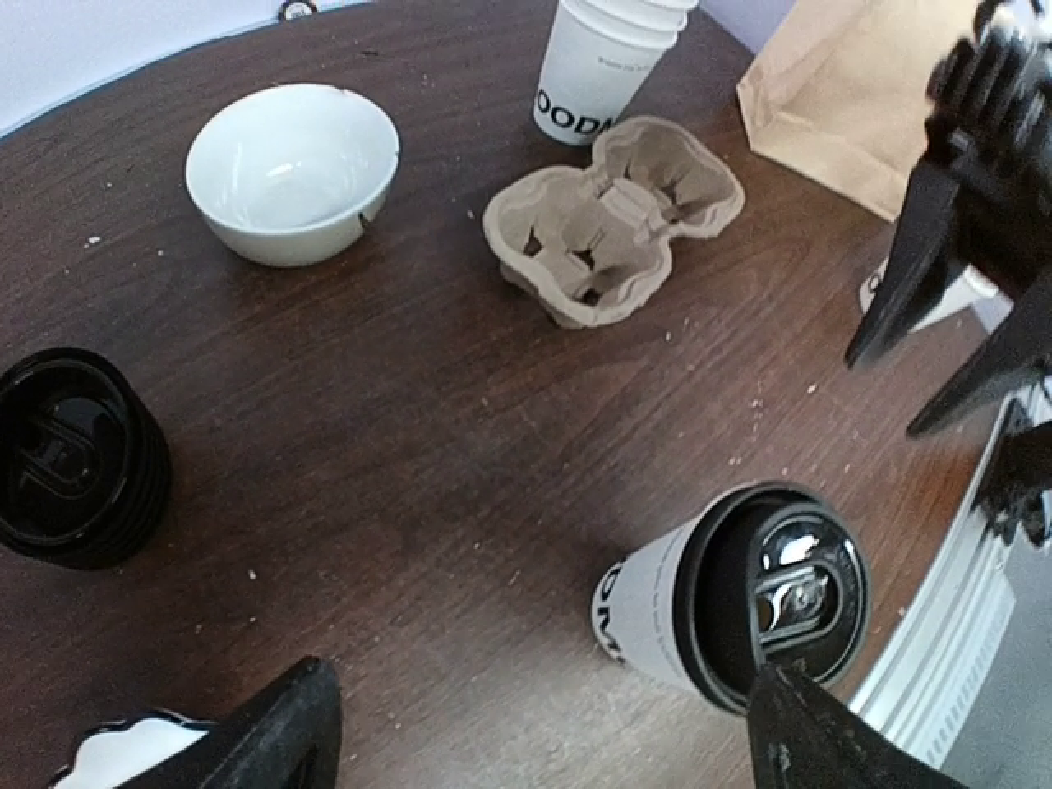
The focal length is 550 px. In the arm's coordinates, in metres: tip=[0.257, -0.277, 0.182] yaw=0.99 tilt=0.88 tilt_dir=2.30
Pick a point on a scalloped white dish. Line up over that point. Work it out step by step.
Scalloped white dish: at (117, 753)
Spot straight below the gripper: (439, 661)
Offset right in the picture ~ -0.141 m
Offset up in the picture ~ -0.057 m
Picture right, in the arm's axes = (cos(yaw), sin(yaw)) = (cos(0.99), sin(0.99)) = (0.549, 0.836)
Picture up, in the arm's axes = (-sin(yaw), cos(yaw)) = (-0.836, 0.549)
Move = offset right * picture right + offset up * picture up = -0.141 * (0.549, 0.836) + (-0.057) * (-0.836, 0.549) = (-0.030, -0.149) m
Goal = tip + move = (0.257, -0.277) + (-0.030, -0.149) = (0.227, -0.426) m
Distance to move = sqrt((-0.030)**2 + (-0.149)**2) = 0.152 m
Lined up to begin with (within 0.02 m)? 0.152 >= 0.02, so no
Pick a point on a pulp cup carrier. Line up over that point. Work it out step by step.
Pulp cup carrier: at (612, 214)
Spot straight below the gripper: (439, 661)
Offset right in the picture ~ 0.079 m
Offset up in the picture ~ 0.254 m
Picture right, in the arm's axes = (cos(yaw), sin(yaw)) = (cos(0.99), sin(0.99)) = (0.549, 0.836)
Picture up, in the arm's axes = (-sin(yaw), cos(yaw)) = (-0.836, 0.549)
Move = offset right * picture right + offset up * picture up = 0.079 * (0.549, 0.836) + 0.254 * (-0.836, 0.549) = (-0.169, 0.205) m
Goal = tip + move = (0.257, -0.277) + (-0.169, 0.205) = (0.088, -0.072) m
Distance to move = sqrt((-0.169)**2 + 0.205**2) = 0.266 m
Lined up to begin with (within 0.02 m)? 0.266 >= 0.02, so no
